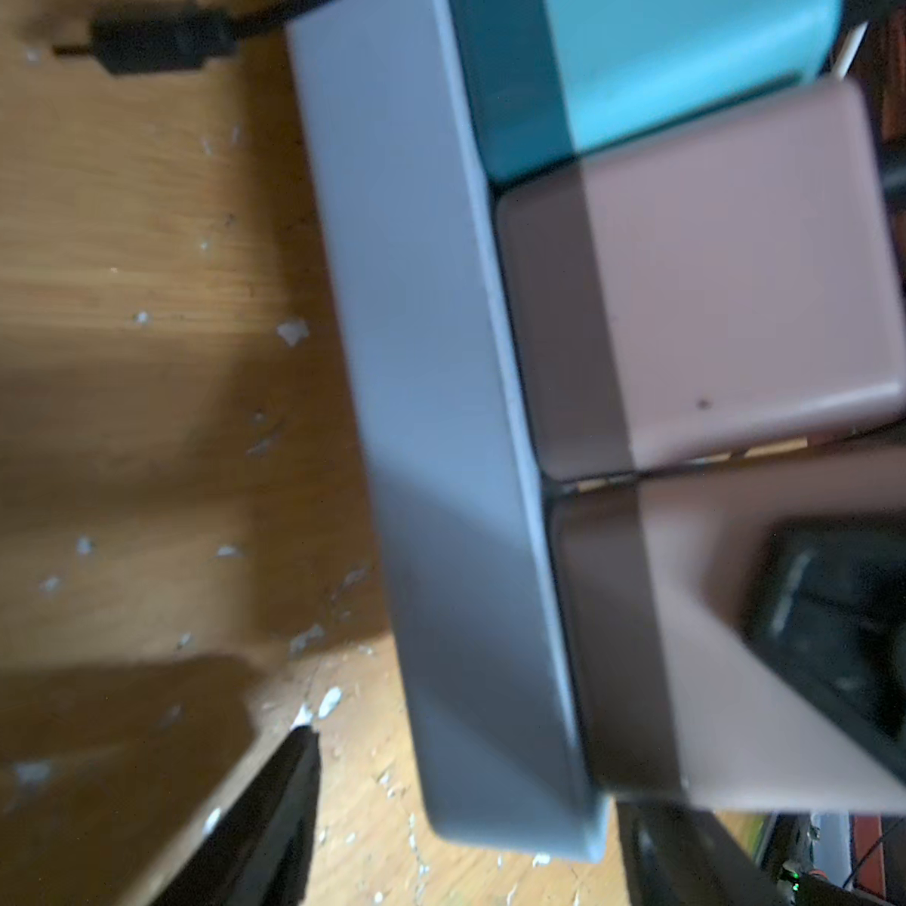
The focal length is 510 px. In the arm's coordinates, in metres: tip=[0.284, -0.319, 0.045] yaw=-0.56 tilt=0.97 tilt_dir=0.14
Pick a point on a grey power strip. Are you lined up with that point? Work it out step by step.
Grey power strip: pixel (442, 471)
Where the gripper would land if lowered vertically: (346, 700)
Gap right in the picture ≈ -0.020 m, after correcting for the viewing angle (in raw pixels, the point is right of the landing spot)
Gap up in the picture ≈ 0.047 m
Picture right, in the arm's axes = (cos(yaw), sin(yaw)) = (cos(-0.56), sin(-0.56)) = (0.847, -0.531)
Picture up, in the arm's axes = (-sin(yaw), cos(yaw)) = (0.531, 0.847)
Move = gap right × picture right + gap up × picture up = -0.020 × (0.847, -0.531) + 0.047 × (0.531, 0.847) = (0.008, 0.050) m
New position = tip + move = (0.284, -0.319) + (0.008, 0.050) = (0.292, -0.269) m
Distance to move = √(0.008² + 0.050²) = 0.051 m
Lined up (within 0.02 m)? 0.051 ≥ 0.02, so no
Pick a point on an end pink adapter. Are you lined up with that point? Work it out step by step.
End pink adapter: pixel (718, 695)
Where the gripper would land if lowered vertically: (346, 700)
Gap right in the picture ≈ -0.001 m
Gap up in the picture ≈ 0.018 m
Picture right, in the arm's axes = (cos(yaw), sin(yaw)) = (cos(-0.56), sin(-0.56)) = (0.847, -0.531)
Picture up, in the arm's axes = (-sin(yaw), cos(yaw)) = (0.531, 0.847)
Move = gap right × picture right + gap up × picture up = -0.001 × (0.847, -0.531) + 0.018 × (0.531, 0.847) = (0.009, 0.016) m
New position = tip + move = (0.284, -0.319) + (0.009, 0.016) = (0.293, -0.303) m
Distance to move = √(0.009² + 0.016²) = 0.018 m
Lined up (within 0.02 m)? 0.018 < 0.02, so yes
